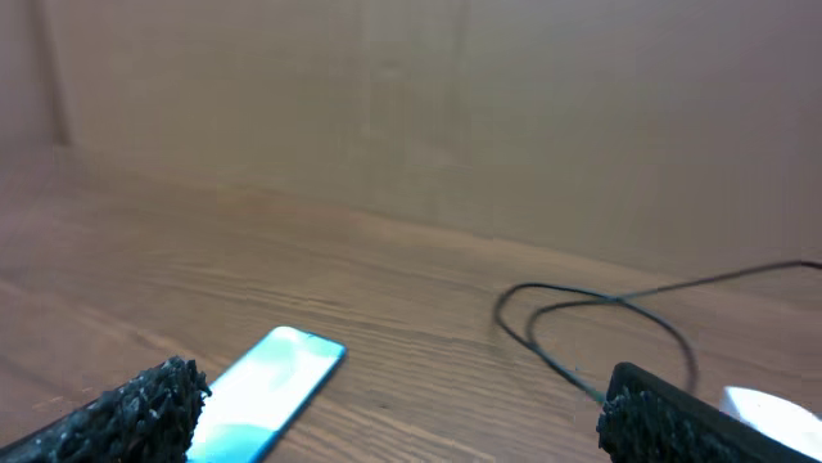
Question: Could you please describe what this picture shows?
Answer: Two dark, rough-textured gripper fingers reach over a brown wooden surface holding a flat blue-and-white rectangular object, a looped dark cable and a white object at the right edge, with a plain beige wall behind.

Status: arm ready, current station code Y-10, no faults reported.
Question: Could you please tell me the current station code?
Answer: The current station code is Y-10.

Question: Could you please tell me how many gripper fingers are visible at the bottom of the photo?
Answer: Two gripper fingers are visible.

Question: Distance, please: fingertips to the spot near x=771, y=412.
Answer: 37.5 cm.

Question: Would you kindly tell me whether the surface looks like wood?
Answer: Yes, it does.

